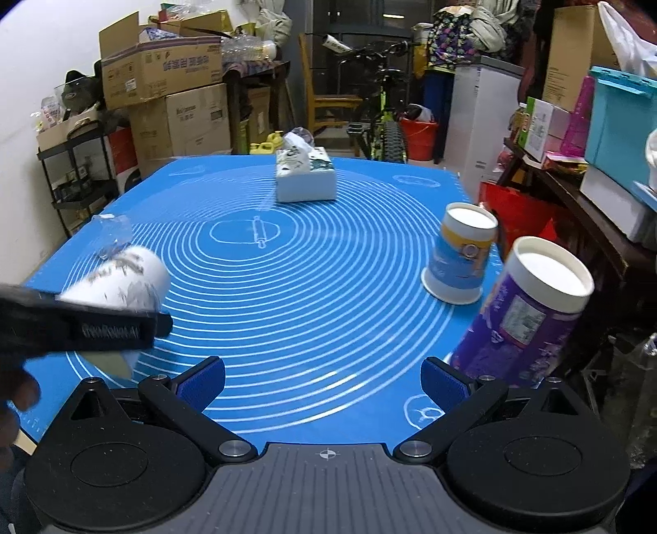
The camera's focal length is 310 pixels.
At what distance from the camera does point (311, 48) appear?
1: 6.1 ft 2: 3.7 ft 3: 1.3 ft 4: 2.2 ft
1
At what distance from the camera does point (376, 187) appear?
1: 2.5 ft 2: 1.6 ft 3: 1.0 ft
2
At what distance from the camera does point (186, 362) appear?
1: 0.3 ft 2: 1.2 ft 3: 0.4 ft 4: 0.7 ft
4
